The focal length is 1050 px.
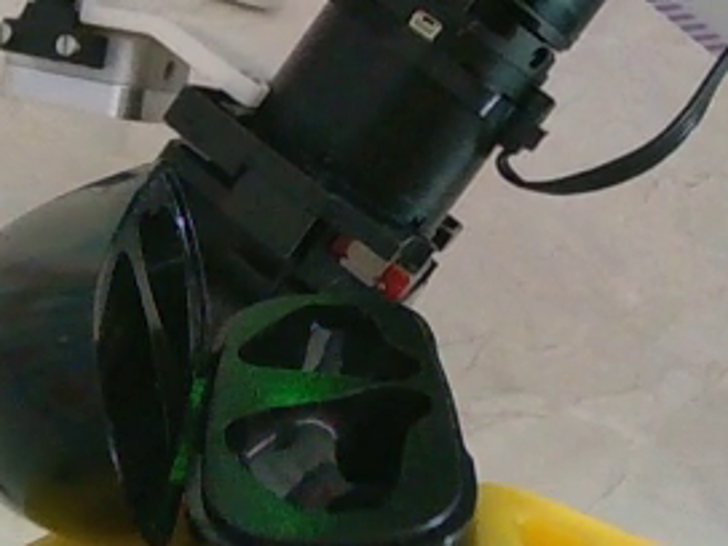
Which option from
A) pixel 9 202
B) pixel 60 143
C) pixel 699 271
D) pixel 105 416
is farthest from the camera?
pixel 699 271

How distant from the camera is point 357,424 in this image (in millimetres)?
83

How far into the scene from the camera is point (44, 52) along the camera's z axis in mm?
258

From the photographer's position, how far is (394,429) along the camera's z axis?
0.084 m

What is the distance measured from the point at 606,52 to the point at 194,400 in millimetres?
608

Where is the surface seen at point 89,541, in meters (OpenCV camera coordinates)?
(-0.019, 0.018, 0.073)

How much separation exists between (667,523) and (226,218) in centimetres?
22.5

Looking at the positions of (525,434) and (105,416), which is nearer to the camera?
(105,416)

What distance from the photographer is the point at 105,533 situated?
7.1 cm

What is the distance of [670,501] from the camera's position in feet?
1.292

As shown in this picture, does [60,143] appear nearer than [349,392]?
No

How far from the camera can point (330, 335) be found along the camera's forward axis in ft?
0.322

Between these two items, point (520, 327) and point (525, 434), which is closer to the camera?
point (525, 434)

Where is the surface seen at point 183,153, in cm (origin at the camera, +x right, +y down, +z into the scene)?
(-4.3, -2.8, 24.5)

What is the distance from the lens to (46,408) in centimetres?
6.6

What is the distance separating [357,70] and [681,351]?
27.0 cm

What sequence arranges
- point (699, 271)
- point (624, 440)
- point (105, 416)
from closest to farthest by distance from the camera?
point (105, 416), point (624, 440), point (699, 271)

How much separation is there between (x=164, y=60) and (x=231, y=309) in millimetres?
79

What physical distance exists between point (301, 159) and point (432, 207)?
0.035 meters

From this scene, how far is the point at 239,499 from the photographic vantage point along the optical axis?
0.070m

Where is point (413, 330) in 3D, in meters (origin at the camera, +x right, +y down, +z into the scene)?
(0.004, 0.005, 0.094)

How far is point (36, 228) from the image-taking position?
0.076 m
